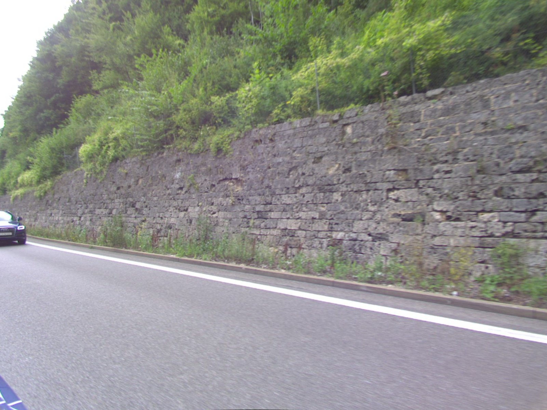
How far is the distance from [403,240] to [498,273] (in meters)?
1.64

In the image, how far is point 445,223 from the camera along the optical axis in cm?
648

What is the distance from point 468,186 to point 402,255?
1.69 metres

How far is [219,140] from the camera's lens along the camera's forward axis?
11179 mm

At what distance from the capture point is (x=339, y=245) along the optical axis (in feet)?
24.9

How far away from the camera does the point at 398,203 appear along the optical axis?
23.3 feet

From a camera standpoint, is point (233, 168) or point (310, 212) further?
point (233, 168)

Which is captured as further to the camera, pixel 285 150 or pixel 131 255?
pixel 131 255

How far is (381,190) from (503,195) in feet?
7.00

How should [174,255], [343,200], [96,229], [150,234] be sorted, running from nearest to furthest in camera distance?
[343,200] < [174,255] < [150,234] < [96,229]

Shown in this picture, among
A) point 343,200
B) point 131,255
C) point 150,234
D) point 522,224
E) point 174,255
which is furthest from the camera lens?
point 150,234

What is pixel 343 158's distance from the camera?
8152 mm

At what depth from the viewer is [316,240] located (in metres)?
8.08

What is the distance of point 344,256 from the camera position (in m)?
7.45

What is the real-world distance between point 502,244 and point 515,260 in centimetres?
31

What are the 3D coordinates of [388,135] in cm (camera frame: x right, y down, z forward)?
(251, -149, 757)

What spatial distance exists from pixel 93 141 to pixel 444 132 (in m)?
18.3

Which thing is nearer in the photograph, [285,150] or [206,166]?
[285,150]

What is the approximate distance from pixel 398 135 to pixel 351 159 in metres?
1.11

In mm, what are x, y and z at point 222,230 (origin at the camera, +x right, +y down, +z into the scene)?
(-1538, 729, 10167)

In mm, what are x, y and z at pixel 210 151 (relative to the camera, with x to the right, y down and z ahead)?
(-2161, -1766, 11499)

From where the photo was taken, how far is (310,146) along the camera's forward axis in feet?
29.1

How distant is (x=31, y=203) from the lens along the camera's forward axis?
25.6 metres
